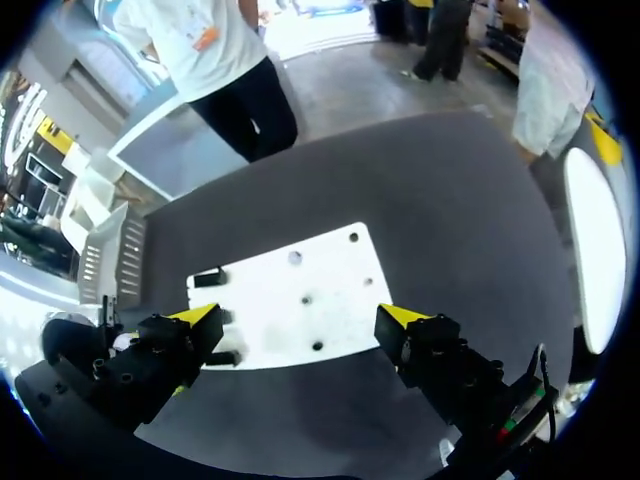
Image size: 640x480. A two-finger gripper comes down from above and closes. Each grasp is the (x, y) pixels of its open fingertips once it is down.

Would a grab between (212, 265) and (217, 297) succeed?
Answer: Yes

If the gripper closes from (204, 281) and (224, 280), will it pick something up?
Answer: No

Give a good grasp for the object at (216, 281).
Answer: [[212, 268], [216, 294]]

